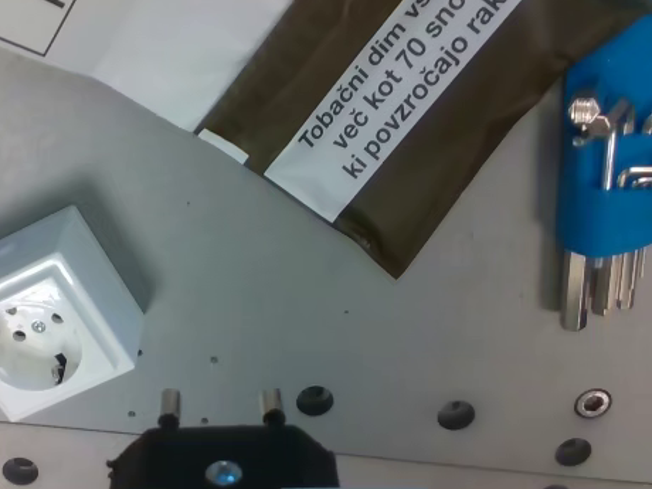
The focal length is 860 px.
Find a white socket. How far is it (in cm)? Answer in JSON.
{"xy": [38, 313], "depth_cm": 36.2}
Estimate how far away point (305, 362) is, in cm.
41.4
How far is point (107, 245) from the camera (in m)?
0.385
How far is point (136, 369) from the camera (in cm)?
41.4
